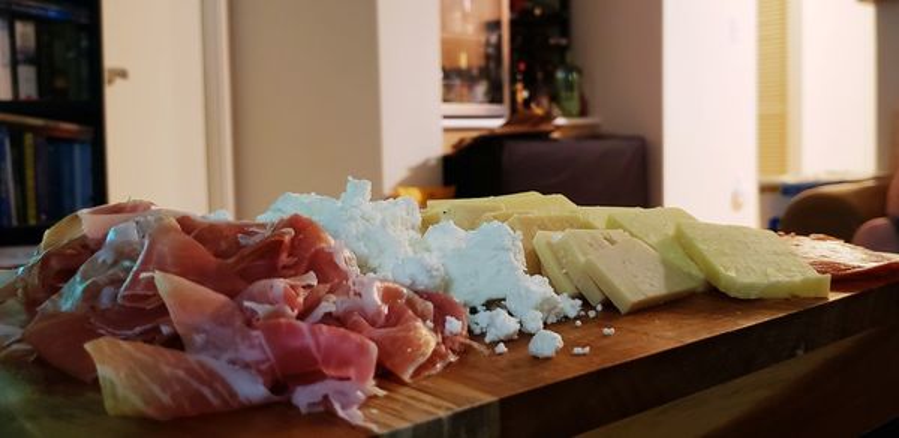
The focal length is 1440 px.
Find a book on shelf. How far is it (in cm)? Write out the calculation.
Pixel: (26, 59)
Endpoints: (24, 20), (27, 99)
Size in the image = sqrt((27 - 24)^2 + (99 - 20)^2) = 79 px
Real size: about 20.7 cm
Depth = focal length * real size / size in the image = 1440 * 20.7 / 79 = 377.3 cm
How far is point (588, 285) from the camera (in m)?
1.93
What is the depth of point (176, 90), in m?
4.45
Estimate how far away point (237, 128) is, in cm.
472.1
